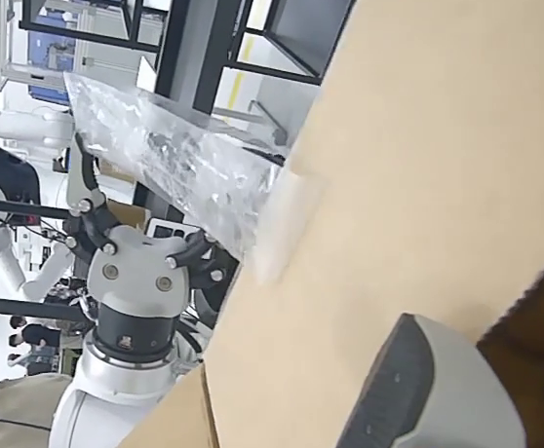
Query: please estimate depth for point (447, 381)
Options: 83 mm | 148 mm | 47 mm | 26 mm
Result: 83 mm
Query: Find out if point (430, 416) is farther than 40 mm from the camera
Options: No | Yes
Result: Yes
Query: Less than 100 mm from the camera: is that where point (87, 262) is?
Options: No | Yes
Result: No
Query: Depth of point (289, 216) from the viewer?
Options: 407 mm | 192 mm
Result: 192 mm
Query: I'd like the distance from the camera to point (455, 113).
Options: 134 mm | 28 mm | 62 mm | 13 mm
Result: 134 mm
